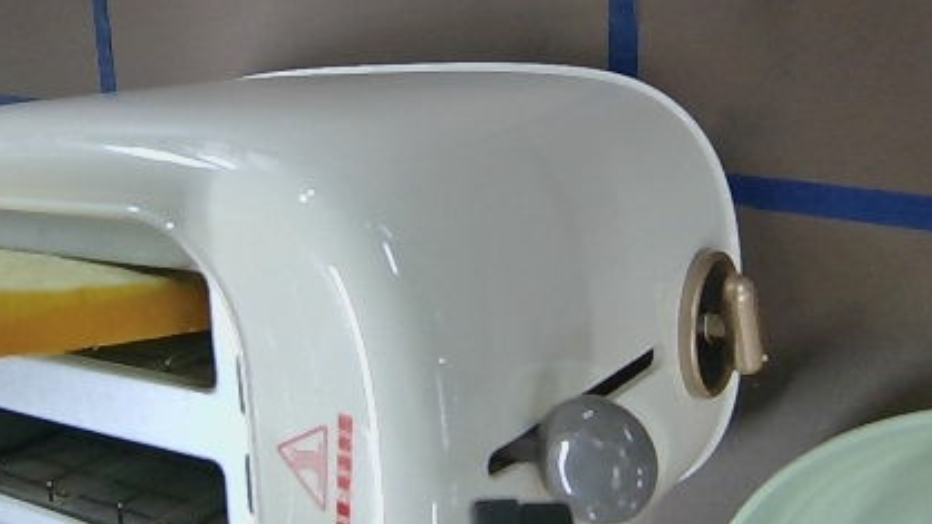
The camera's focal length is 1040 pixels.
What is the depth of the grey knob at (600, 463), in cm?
18.1
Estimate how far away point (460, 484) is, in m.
0.188
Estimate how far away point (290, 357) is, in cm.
19.7
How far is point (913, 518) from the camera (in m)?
0.302
